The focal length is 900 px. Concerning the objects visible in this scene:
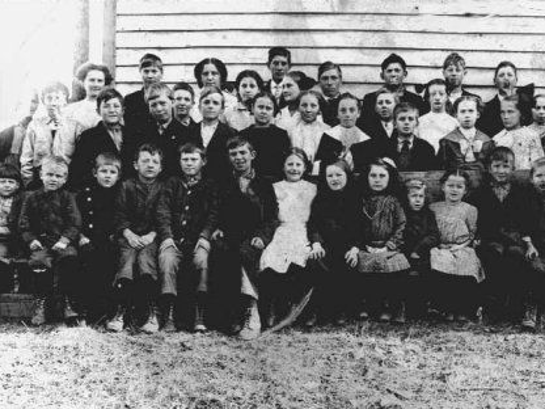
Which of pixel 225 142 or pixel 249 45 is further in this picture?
pixel 249 45

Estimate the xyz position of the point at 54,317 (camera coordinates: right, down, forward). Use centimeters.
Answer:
(-115, 60, 483)

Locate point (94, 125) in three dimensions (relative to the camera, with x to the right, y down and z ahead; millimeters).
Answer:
(-1014, -454, 5238)

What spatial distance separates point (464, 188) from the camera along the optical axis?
5.01 metres

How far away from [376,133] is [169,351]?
1716 millimetres

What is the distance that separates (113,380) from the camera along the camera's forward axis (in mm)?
4607

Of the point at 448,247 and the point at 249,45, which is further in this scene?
the point at 249,45

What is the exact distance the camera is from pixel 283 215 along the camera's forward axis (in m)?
4.96

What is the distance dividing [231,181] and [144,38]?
57.7 inches

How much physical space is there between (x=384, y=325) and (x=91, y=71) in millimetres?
2294

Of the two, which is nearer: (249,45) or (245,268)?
(245,268)

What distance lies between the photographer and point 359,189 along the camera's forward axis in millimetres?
4996

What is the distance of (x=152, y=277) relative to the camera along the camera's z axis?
482cm

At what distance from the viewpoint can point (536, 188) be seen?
4.96 meters

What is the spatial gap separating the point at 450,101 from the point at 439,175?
2.24 ft

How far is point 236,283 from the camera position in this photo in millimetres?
4855

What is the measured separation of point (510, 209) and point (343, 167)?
953 millimetres

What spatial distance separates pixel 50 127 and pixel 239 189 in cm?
117

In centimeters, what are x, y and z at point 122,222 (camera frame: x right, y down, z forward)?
(-80, 9, 489)

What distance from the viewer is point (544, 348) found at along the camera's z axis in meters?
4.73

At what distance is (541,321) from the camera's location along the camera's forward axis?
190 inches
